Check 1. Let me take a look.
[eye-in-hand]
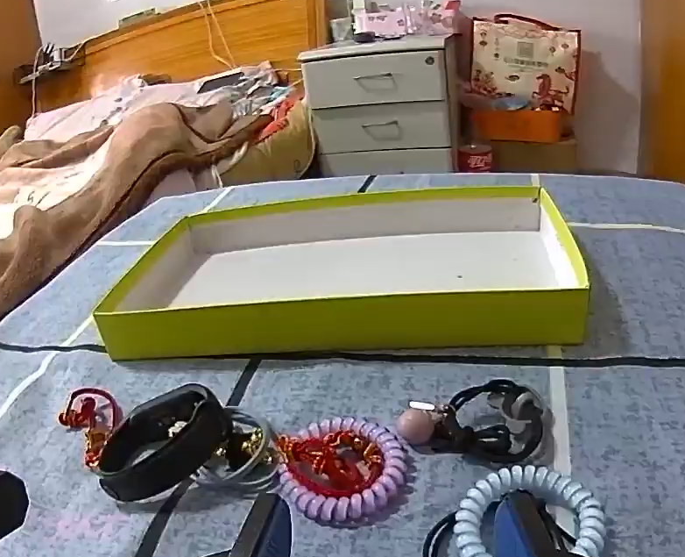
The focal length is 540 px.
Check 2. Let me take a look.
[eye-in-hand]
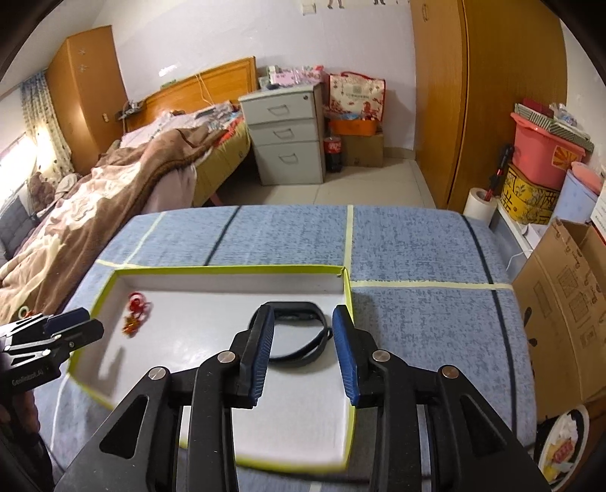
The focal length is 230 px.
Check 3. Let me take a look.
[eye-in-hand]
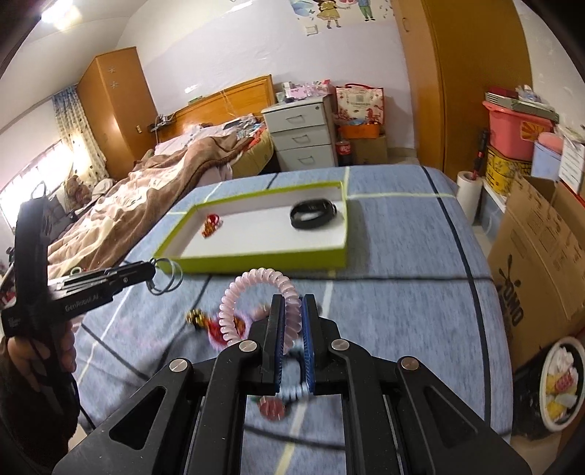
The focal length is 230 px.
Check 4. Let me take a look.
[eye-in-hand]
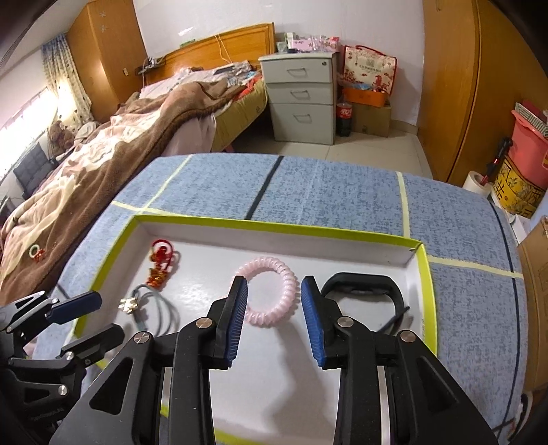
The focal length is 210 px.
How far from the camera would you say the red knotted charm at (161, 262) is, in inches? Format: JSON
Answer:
{"result_in": 7.0}
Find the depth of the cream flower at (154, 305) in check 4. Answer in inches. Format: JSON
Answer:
{"result_in": 6.3}
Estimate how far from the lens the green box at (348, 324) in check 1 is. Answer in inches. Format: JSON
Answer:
{"result_in": 10.6}
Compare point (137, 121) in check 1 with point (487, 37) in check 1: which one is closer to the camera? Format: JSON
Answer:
{"result": "point (137, 121) in check 1"}
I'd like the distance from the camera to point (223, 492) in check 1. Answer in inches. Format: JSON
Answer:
{"result_in": 8.1}
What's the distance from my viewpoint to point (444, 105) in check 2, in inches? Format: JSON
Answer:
{"result_in": 27.6}
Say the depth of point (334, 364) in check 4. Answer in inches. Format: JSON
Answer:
{"result_in": 2.5}
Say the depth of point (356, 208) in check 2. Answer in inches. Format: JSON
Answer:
{"result_in": 11.2}
